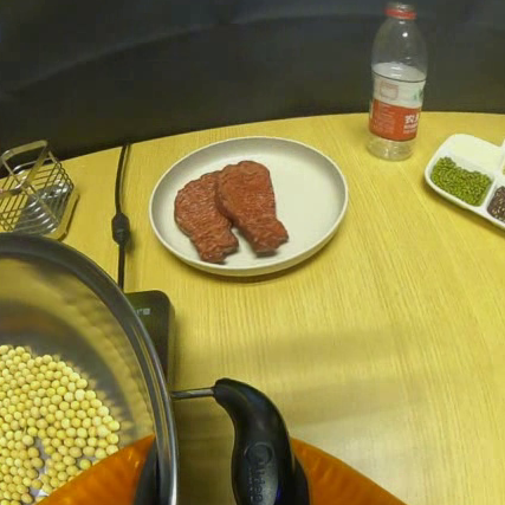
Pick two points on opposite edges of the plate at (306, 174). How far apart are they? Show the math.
True size ≈ 21.0 cm
Opposite edges: (150, 206), (345, 206)
Size in pixels = 345 − 150 = 195 px
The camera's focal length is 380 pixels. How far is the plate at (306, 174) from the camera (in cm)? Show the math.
Depth = focal length × true size / size in pixels = 380 × 21.0 / 195 = 40.9 cm
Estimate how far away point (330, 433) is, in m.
0.261
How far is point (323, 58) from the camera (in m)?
0.412
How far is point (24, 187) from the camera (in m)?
0.372
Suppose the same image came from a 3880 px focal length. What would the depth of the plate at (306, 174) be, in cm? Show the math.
Depth = focal length × true size / size in pixels = 3880 × 21.0 / 195 = 417.8 cm
